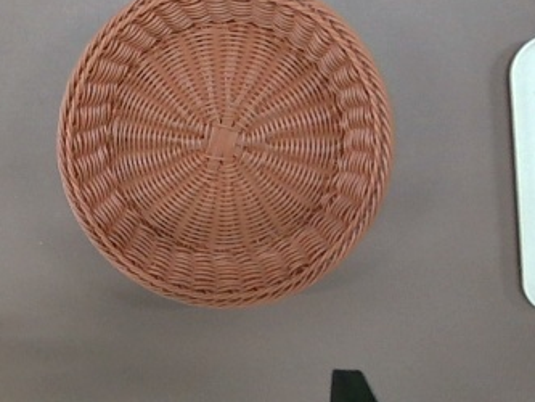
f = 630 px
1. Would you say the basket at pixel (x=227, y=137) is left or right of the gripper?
right
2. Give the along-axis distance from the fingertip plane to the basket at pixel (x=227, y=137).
approximately 43.3 centimeters
